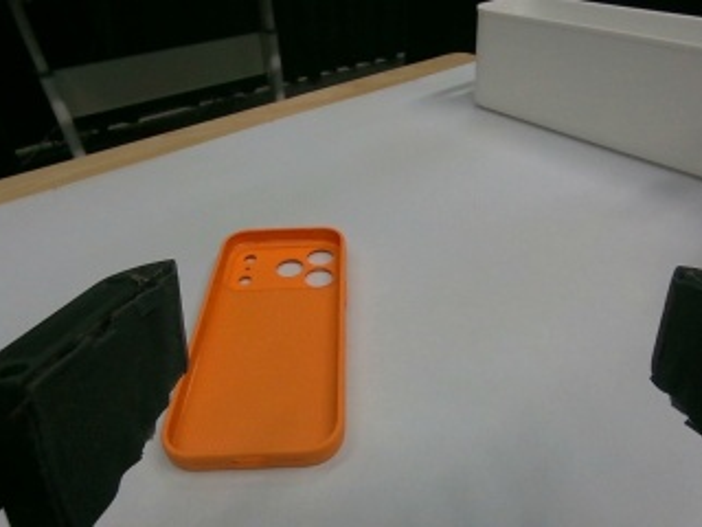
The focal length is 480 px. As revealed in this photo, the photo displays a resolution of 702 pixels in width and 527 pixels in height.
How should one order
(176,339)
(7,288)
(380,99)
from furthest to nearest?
(380,99), (7,288), (176,339)

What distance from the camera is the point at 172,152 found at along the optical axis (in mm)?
469

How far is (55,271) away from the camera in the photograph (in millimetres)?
303

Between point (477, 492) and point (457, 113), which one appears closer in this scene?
point (477, 492)

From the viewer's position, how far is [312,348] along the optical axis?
24.2 centimetres

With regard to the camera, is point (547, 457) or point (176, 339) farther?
point (547, 457)

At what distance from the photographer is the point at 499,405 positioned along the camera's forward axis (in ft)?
0.69

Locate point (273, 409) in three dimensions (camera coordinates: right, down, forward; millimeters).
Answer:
(-35, 65, 215)

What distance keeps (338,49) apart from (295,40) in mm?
278

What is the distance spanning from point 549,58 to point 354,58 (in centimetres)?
238.5

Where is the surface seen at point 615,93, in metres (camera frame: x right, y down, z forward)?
(0.218, -0.140, 0.380)

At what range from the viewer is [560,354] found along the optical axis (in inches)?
9.14

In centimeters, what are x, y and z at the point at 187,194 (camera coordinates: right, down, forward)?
(-12.5, -5.3, 37.3)

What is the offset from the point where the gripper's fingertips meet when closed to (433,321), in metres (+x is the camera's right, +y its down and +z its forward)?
(0.029, 0.024, 0.141)

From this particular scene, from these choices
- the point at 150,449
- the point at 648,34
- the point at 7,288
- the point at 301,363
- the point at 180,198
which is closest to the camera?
the point at 150,449

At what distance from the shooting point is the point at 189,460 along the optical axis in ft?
0.63

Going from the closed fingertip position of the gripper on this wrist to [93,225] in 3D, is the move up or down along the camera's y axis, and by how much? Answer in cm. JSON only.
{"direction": "up", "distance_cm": 3.5}

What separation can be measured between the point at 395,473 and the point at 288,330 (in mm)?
94

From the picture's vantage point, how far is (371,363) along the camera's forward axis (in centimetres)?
23.4

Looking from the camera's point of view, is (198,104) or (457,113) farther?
(198,104)

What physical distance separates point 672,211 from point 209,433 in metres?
0.33

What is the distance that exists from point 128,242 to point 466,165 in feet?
0.86

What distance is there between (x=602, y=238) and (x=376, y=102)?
11.86 inches

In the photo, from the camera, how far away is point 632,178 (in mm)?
366

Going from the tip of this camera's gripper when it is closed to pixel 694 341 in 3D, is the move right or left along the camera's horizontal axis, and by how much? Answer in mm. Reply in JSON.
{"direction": "right", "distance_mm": 40}

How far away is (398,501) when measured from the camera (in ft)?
0.59

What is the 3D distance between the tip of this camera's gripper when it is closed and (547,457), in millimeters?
125
